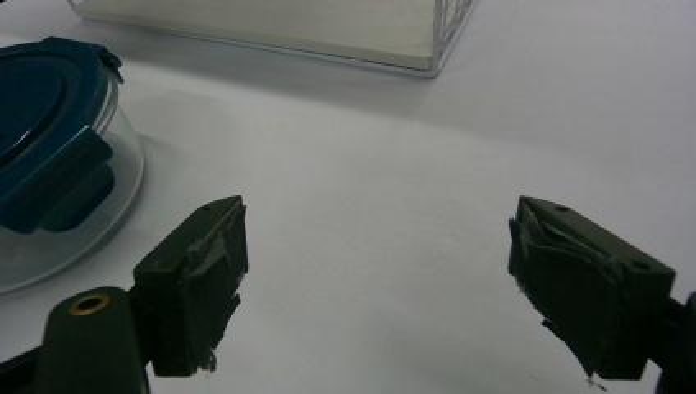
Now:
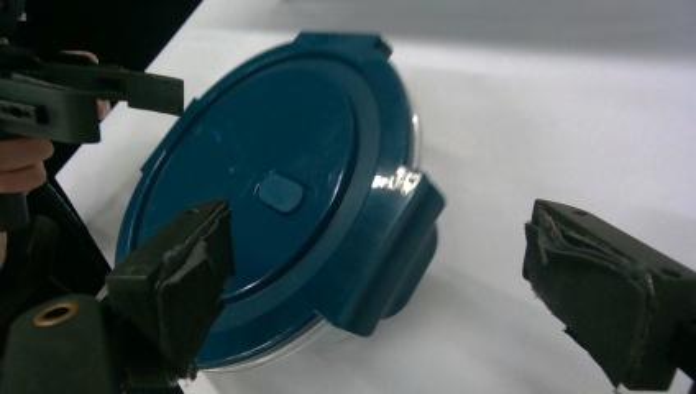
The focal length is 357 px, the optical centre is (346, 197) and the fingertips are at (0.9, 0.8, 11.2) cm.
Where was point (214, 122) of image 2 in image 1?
out of view
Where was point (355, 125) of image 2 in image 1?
[62, 94]
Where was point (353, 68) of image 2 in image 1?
[72, 61]
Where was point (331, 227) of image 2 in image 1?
[11, 160]
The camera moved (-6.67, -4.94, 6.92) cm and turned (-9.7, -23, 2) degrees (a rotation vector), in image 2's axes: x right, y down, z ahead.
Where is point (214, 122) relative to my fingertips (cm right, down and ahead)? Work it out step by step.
In image 1: out of view, so can't triangulate
Depth: about 17.1 cm
Right of the camera = (x - centre x) * depth / focal length = (214 - 346) * 17.1 / 357 = -6.3 cm
Down from the camera = (y - centre y) * depth / focal length = (122 - 197) * 17.1 / 357 = -3.6 cm
From the fingertips = (right, down, depth) - fingertips = (-6.3, -3.6, 17.1) - (0.9, 0.8, 11.2) = (-7.2, -4.4, 5.9) cm
Is that point where the fingertips would close? no
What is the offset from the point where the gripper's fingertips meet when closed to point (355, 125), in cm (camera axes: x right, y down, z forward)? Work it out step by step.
In image 1: (62, 94)
Lens distortion: small
Without the rotation = (62, 94) rotated by (9.7, 23, -2) degrees = (235, 59)
Disparity in x = 235 - 355 = -120 px
Pixels from centre = 235 - 346 = -111 px
Depth = (focal length * move right - pixels from centre * move ahead) / disparity = (357 * (-6.67) - (-111) * 6.92) / (-120) = (-2381.19 - (-768.12)) / (-120) = -1613.07 / (-120) = 13.4 cm
Right of the camera = (x - centre x) * depth / focal length = (355 - 346) * 13.4 / 357 = 0.3 cm
Down from the camera = (y - centre y) * depth / focal length = (125 - 197) * 13.4 / 357 = -2.7 cm
From the fingertips = (right, down, depth) - fingertips = (0.3, -2.7, 13.4) - (0.9, 0.8, 11.2) = (-0.6, -3.5, 2.2) cm
Is that point where the fingertips would close? no
